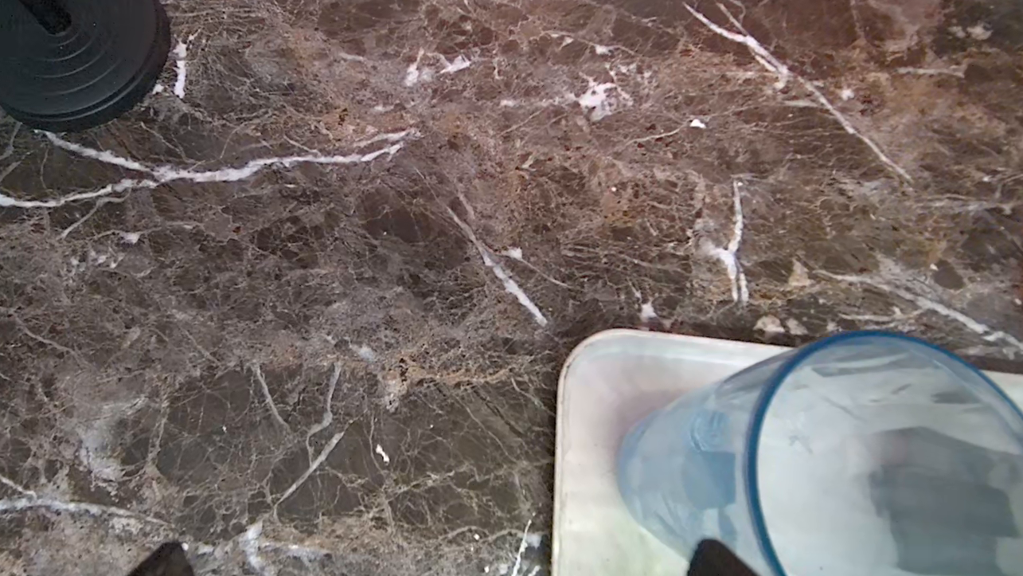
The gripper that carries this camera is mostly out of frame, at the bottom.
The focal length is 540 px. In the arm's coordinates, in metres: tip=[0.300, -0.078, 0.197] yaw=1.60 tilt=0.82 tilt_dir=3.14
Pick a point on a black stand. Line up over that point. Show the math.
Black stand: at (75, 25)
Going straight down, the gripper lands at: (425, 510)
Error right in the picture ≈ -0.213 m
Error up in the picture ≈ 0.256 m
Picture right, in the arm's axes = (cos(yaw), sin(yaw)) = (cos(1.60), sin(1.60)) = (-0.029, 1.000)
Picture up, in the arm's axes = (-sin(yaw), cos(yaw)) = (-1.000, -0.029)
Move = error right × picture right + error up × picture up = -0.213 × (-0.029, 1.000) + 0.256 × (-1.000, -0.029) = (-0.250, -0.220) m
Goal = tip + move = (0.300, -0.078) + (-0.250, -0.220) = (0.050, -0.298) m
Length of the move = √((-0.250)² + (-0.220)²) = 0.333 m
Lined up to begin with (within 0.02 m)? 0.333 ≥ 0.02, so no
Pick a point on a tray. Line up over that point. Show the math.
Tray: at (617, 573)
Going straight down, the gripper lands at: (425, 510)
Error right in the picture ≈ 0.091 m
Error up in the picture ≈ -0.027 m
Picture right, in the arm's axes = (cos(yaw), sin(yaw)) = (cos(1.60), sin(1.60)) = (-0.029, 1.000)
Picture up, in the arm's axes = (-sin(yaw), cos(yaw)) = (-1.000, -0.029)
Move = error right × picture right + error up × picture up = 0.091 × (-0.029, 1.000) + (-0.027) × (-1.000, -0.029) = (0.024, 0.092) m
Goal = tip + move = (0.300, -0.078) + (0.024, 0.092) = (0.324, 0.014) m
Length of the move = √(0.024² + 0.092²) = 0.095 m
Lined up to begin with (within 0.02 m)? 0.095 ≥ 0.02, so no
